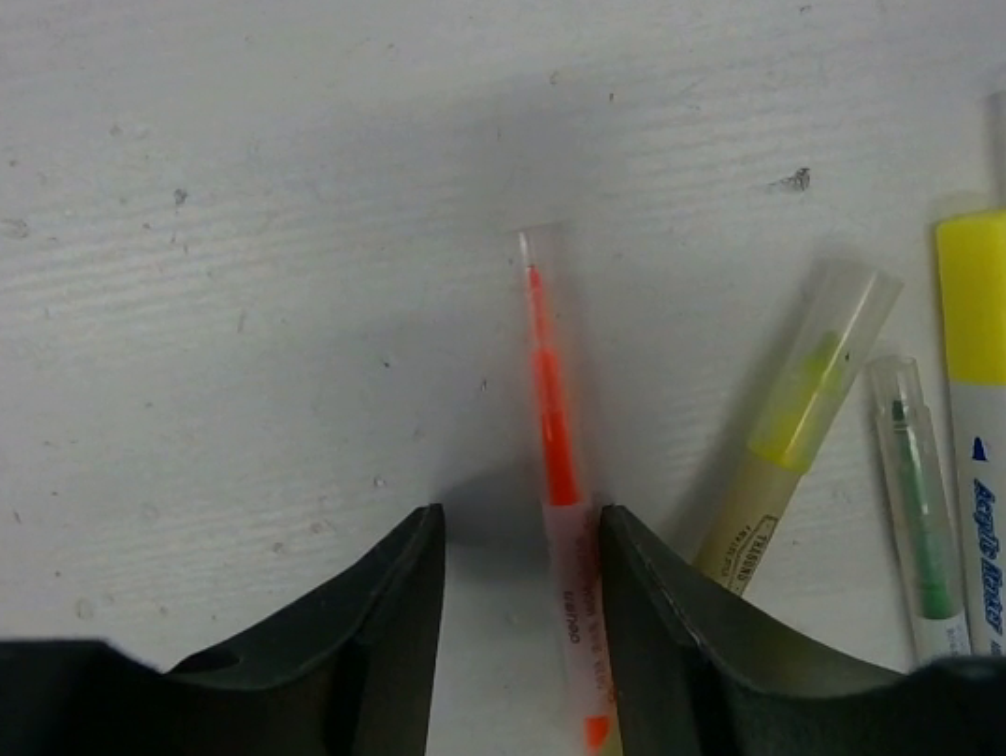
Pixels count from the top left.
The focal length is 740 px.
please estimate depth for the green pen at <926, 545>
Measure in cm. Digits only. 14.5
